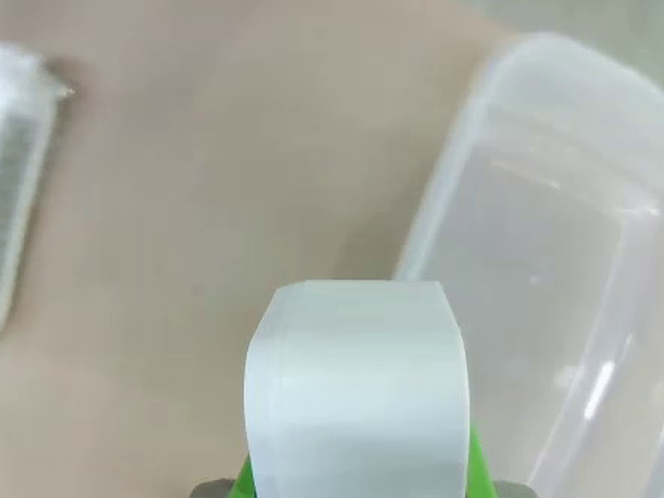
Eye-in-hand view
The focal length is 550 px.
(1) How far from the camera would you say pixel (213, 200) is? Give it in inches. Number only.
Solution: 12.4
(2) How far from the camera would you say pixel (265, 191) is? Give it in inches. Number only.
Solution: 12.5
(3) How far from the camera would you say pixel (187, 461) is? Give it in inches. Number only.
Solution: 12.8
